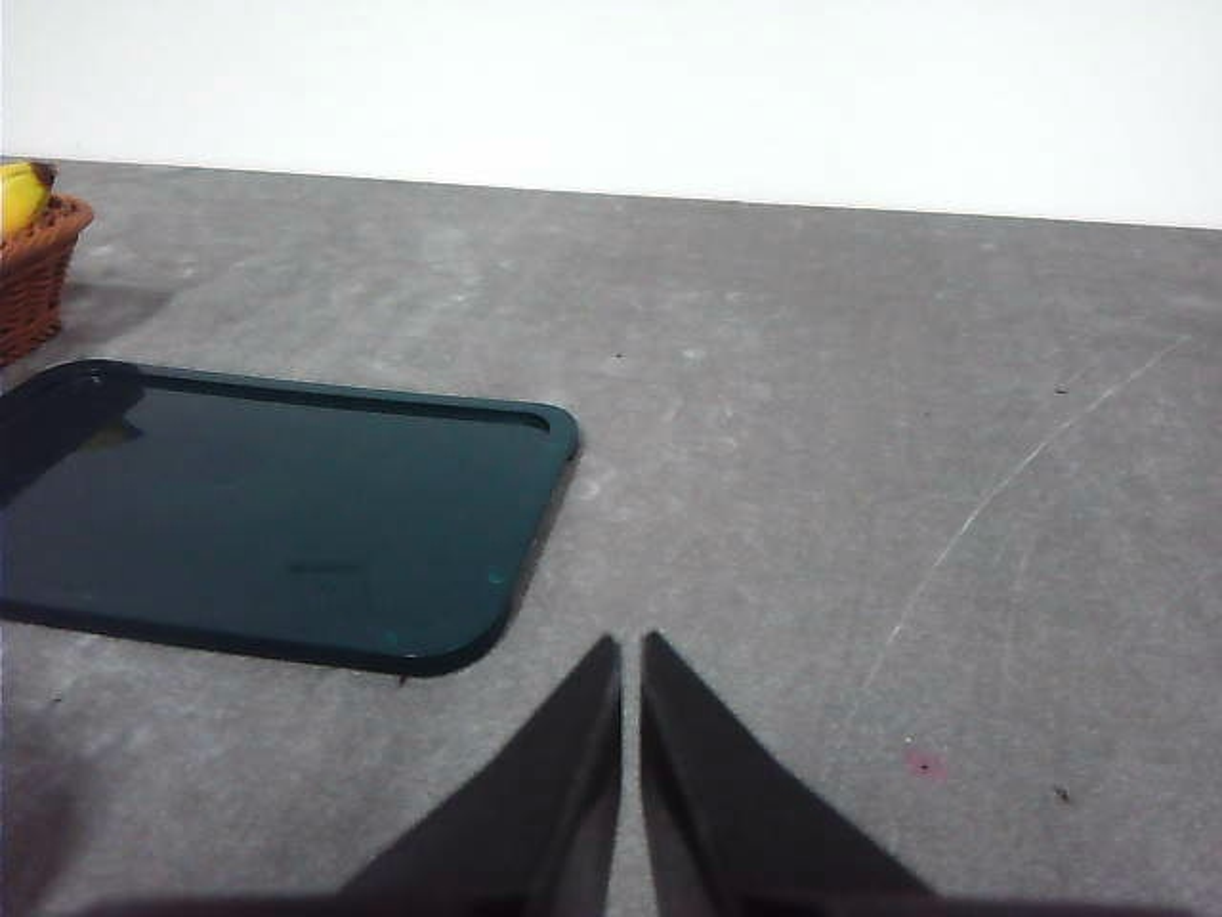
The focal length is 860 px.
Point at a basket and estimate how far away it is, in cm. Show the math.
Position in the image: (35, 256)
Edge pixels: (8, 362), (57, 195)
Apparent size = sqrt((57 - 8)^2 + (362 - 195)^2) = 174 px
Real size: about 9.1 cm
Depth = focal length * real size / apparent size = 860 * 9.1 / 174 = 45.0 cm
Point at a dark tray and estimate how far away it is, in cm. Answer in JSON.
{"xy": [319, 524], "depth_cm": 33.1}
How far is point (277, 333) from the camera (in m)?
0.477
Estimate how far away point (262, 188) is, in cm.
70.3
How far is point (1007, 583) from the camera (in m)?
0.313
